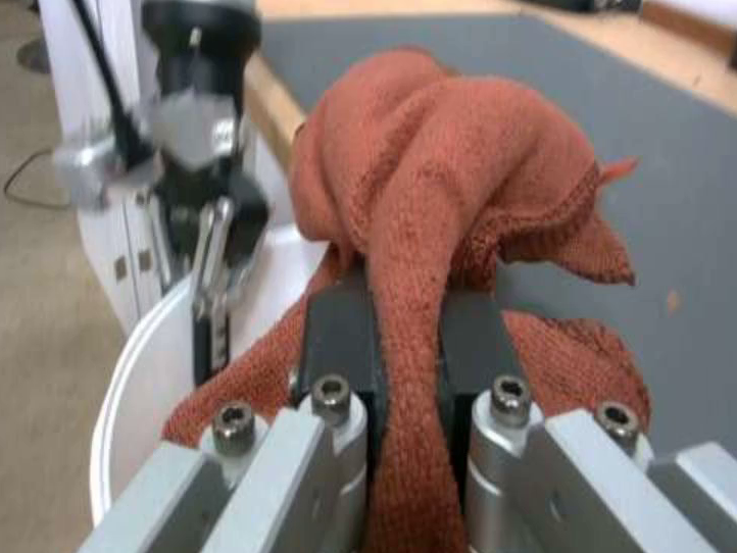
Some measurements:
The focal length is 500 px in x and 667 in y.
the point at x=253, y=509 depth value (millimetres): 64
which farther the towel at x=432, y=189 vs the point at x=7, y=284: point at x=7, y=284
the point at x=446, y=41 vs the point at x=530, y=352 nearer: point at x=530, y=352
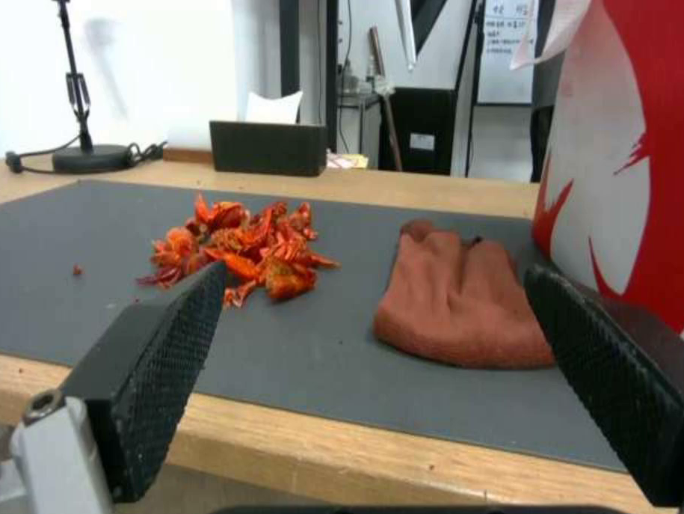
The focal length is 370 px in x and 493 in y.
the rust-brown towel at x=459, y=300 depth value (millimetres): 308
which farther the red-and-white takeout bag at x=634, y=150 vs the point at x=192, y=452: red-and-white takeout bag at x=634, y=150
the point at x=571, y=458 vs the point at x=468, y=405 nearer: point at x=571, y=458
